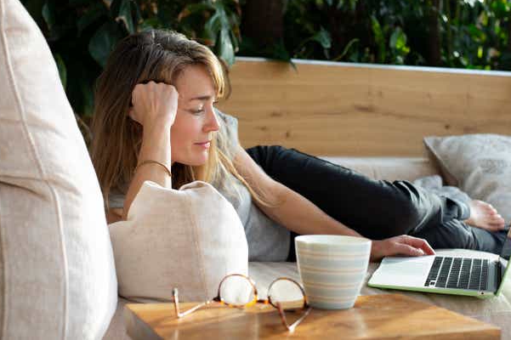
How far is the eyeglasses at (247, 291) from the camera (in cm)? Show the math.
Edge pixels: (172, 289), (310, 307)
Actual size ≈ 17.7 cm
Size in pixels = √((310 - 172)² + (307 - 289)²) = 139 px
Focal length ≈ 810 px
Depth = focal length · actual size / size in pixels = 810 · 17.7 / 139 = 103.1 cm
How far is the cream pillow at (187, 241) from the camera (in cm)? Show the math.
Edge pixels: (111, 241), (247, 241)
Actual size ≈ 19.8 cm
Size in pixels = 247 - 111 = 136 px
Depth = focal length · actual size / size in pixels = 810 · 19.8 / 136 = 117.9 cm
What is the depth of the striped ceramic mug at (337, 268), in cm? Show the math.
Edge pixels: (294, 248), (371, 248)
Actual size ≈ 9.1 cm
Size in pixels = 371 - 294 = 77 px
Depth = focal length · actual size / size in pixels = 810 · 9.1 / 77 = 95.7 cm
